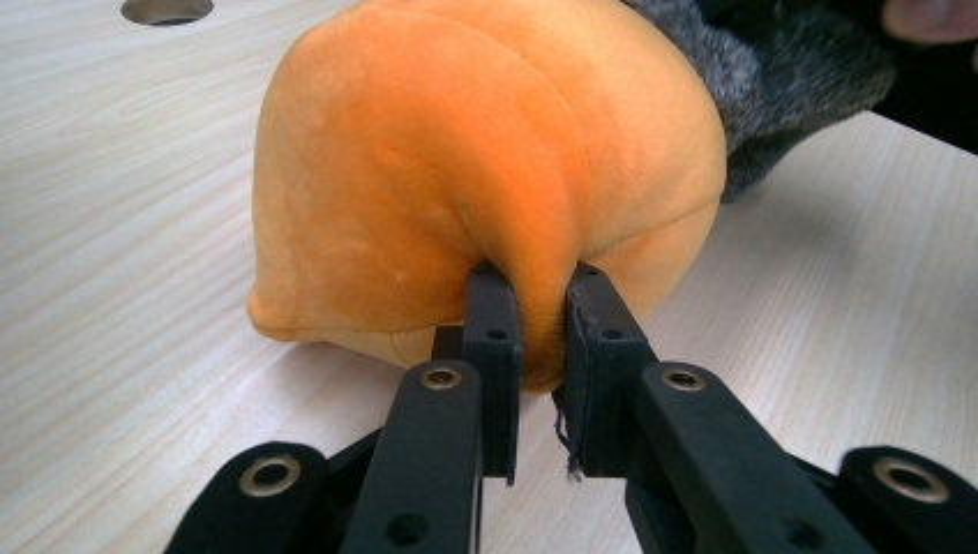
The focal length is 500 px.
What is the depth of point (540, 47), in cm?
8.7
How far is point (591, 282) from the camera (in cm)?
9.3
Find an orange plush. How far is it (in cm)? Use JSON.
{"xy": [490, 130], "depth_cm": 8.3}
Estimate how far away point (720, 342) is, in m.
0.188
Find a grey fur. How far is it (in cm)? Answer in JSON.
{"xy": [796, 79], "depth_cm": 15.8}
